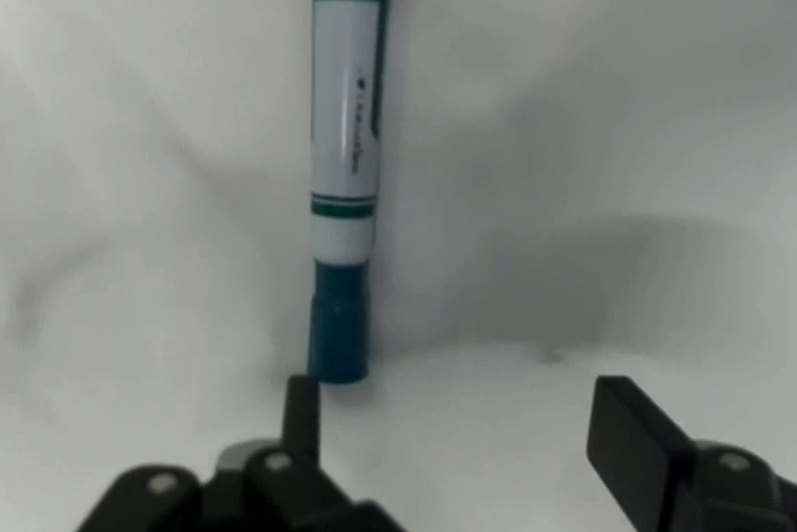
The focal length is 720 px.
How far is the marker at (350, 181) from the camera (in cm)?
18.0
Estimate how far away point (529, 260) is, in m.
0.19
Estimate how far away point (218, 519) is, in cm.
11.4
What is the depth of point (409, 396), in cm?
20.9
